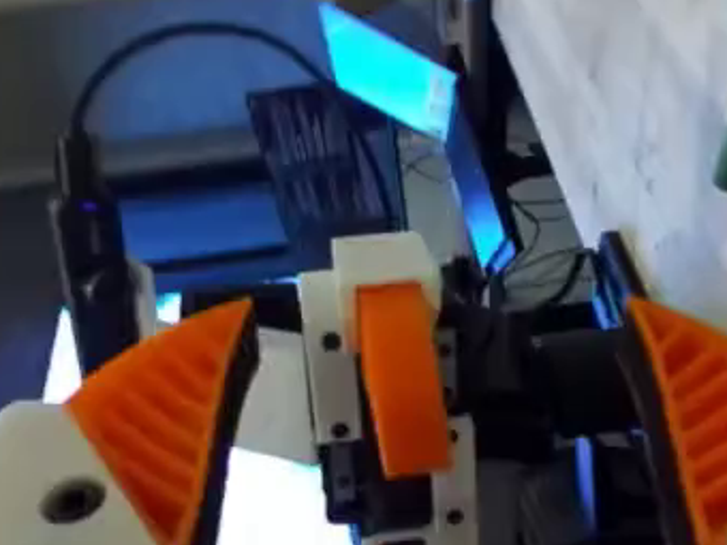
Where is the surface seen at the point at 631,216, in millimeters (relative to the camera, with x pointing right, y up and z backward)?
(171, 36, -488)

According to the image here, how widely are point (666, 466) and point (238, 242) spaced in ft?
10.224

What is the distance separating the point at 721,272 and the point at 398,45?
79.6cm

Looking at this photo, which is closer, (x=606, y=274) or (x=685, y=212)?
(x=685, y=212)

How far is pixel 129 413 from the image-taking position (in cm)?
13.6

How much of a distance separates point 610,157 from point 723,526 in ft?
1.455

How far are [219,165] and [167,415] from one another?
3061mm

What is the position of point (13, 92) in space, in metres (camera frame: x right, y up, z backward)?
(-1.178, 0.609, -2.752)

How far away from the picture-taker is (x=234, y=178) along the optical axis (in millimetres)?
3218

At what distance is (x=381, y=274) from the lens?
259mm

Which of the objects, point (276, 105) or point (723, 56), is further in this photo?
point (276, 105)

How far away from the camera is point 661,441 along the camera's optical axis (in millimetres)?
126

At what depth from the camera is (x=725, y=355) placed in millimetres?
136

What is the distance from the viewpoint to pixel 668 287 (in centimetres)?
44.0

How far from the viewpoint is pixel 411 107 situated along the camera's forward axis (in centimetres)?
117.4

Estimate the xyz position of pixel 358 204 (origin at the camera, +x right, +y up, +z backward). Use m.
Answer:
(-0.012, 0.181, -2.073)

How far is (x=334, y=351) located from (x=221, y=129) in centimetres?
286.1

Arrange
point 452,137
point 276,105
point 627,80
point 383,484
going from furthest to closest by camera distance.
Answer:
point 276,105 → point 452,137 → point 627,80 → point 383,484

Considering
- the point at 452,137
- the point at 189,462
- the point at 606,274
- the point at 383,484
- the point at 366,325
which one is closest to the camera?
the point at 189,462

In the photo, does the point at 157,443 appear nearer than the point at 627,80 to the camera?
Yes

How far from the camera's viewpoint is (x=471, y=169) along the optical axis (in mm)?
1130

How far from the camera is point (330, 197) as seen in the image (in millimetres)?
2032
